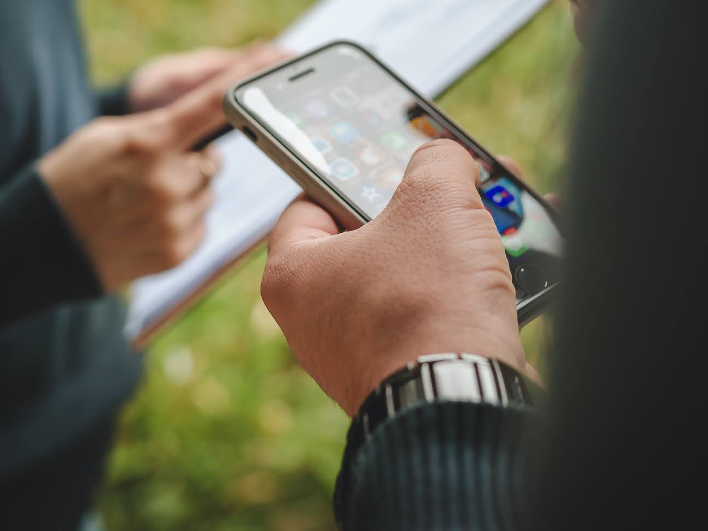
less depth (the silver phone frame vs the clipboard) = the silver phone frame
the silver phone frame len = 12.7cm
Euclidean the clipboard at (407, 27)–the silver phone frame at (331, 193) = 14.9cm
